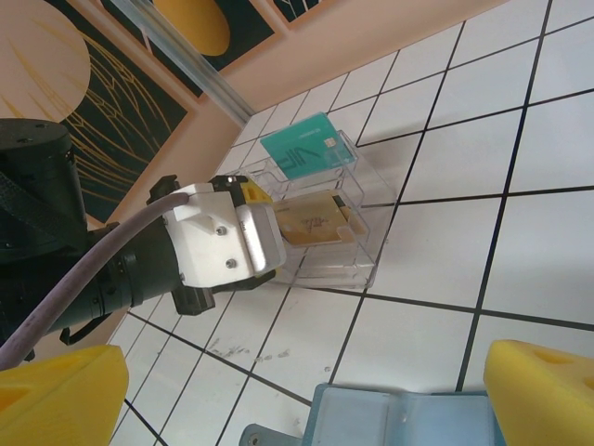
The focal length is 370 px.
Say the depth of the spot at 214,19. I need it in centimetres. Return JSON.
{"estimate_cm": 70.2}
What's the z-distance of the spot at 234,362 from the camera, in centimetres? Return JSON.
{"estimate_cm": 38.8}
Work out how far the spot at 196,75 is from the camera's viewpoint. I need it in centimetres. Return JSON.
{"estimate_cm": 81.2}
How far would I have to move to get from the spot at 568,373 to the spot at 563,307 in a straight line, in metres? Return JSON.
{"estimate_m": 0.184}
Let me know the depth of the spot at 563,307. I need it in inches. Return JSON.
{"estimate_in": 8.6}
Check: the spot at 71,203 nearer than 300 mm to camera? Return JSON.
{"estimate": true}
